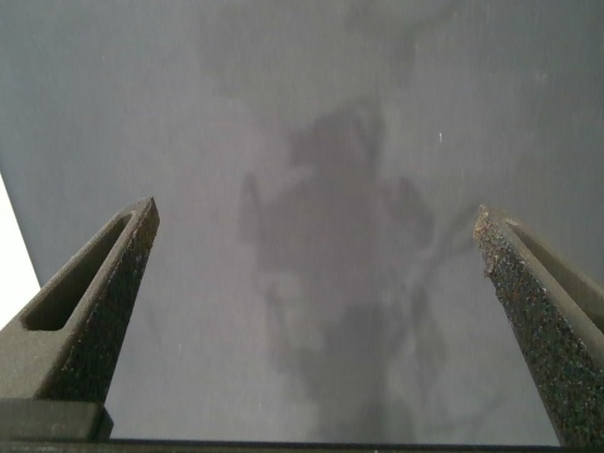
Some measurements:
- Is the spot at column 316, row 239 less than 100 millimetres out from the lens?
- No.
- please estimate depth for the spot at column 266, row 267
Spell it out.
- Three hundred three millimetres.
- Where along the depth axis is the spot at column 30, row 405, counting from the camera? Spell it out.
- Fifty-nine millimetres.
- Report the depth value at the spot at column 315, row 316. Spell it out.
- Three hundred eleven millimetres.
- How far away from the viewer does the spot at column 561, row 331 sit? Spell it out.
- Eighty-five millimetres.
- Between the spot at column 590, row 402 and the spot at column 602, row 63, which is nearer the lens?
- The spot at column 590, row 402.
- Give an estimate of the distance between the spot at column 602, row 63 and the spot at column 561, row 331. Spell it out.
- Two hundred forty-two millimetres.
